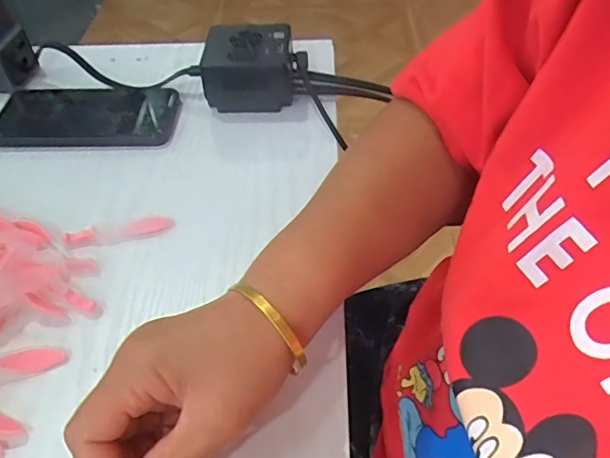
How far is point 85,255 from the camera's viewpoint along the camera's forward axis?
369mm

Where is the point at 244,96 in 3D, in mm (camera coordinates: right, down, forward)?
(-54, -119, 465)

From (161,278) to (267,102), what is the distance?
203mm

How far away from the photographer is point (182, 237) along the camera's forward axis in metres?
0.381

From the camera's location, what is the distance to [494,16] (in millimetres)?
260

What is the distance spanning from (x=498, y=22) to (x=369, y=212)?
0.117 m

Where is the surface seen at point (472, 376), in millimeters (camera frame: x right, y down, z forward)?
(83, 73, 257)

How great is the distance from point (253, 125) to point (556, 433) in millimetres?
345

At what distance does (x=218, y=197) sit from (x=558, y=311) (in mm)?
259

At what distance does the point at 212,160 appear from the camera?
0.436 meters

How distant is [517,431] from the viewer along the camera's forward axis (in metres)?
0.225

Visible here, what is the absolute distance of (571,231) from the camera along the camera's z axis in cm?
21.7

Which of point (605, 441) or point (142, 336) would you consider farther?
point (142, 336)

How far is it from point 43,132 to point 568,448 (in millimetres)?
440

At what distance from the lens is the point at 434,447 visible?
1.101 ft

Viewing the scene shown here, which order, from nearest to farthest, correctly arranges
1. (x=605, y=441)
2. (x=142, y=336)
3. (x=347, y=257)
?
(x=605, y=441) → (x=142, y=336) → (x=347, y=257)

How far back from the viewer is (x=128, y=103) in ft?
1.547

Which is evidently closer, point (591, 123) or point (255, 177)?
point (591, 123)

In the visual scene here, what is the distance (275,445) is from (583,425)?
0.489ft

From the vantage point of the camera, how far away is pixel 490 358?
251 mm

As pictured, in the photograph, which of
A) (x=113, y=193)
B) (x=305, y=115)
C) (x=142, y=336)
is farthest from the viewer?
(x=305, y=115)

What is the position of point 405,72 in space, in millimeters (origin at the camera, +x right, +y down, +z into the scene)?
(67, -104, 344)

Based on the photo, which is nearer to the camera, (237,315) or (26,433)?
(237,315)
